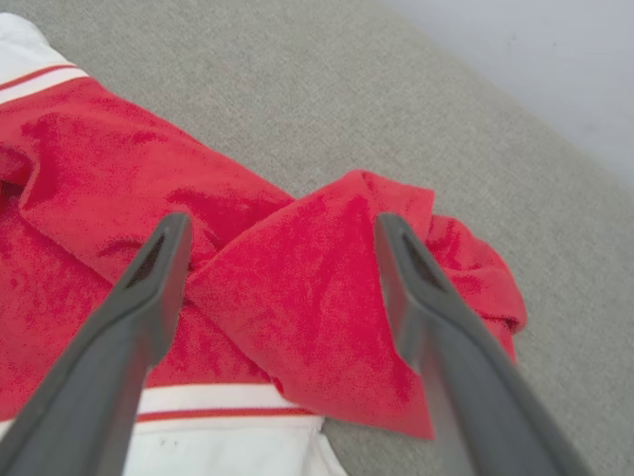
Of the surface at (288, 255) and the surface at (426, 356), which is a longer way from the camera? the surface at (288, 255)
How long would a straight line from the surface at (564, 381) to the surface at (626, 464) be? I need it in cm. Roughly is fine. 5 cm
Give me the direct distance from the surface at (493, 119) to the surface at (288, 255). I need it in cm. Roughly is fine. 24 cm
